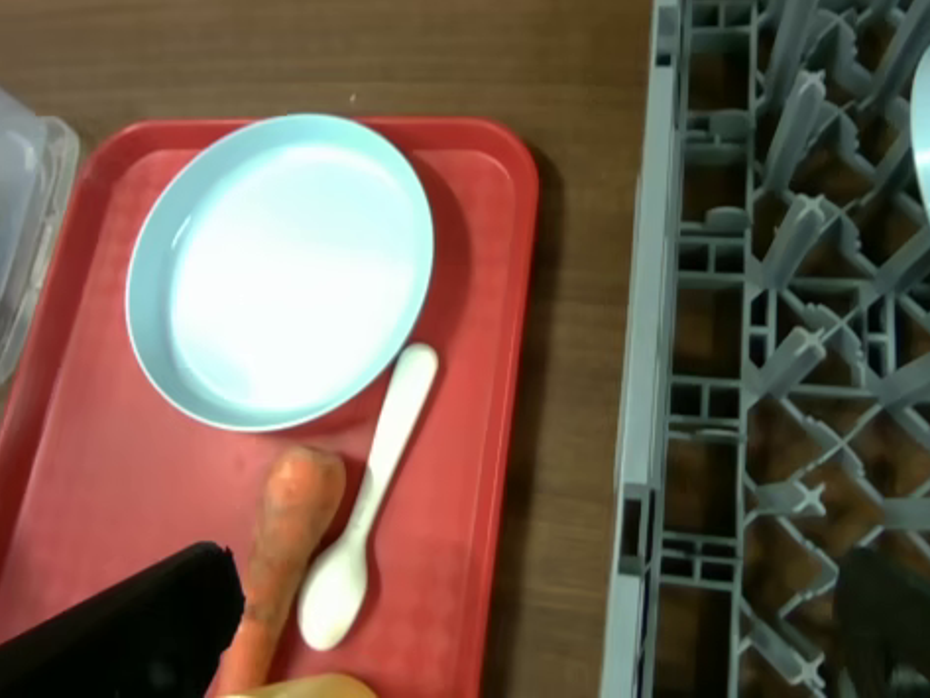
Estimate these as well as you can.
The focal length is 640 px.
How far into the scene is the red tray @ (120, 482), counting from the camera?
=> 35.5 centimetres.
sideways move needed to align with the carrot?
=> Left by 10.6 centimetres.
Tell me the along-axis distance from the gripper's tips to the carrot.
=> 16.9 centimetres.
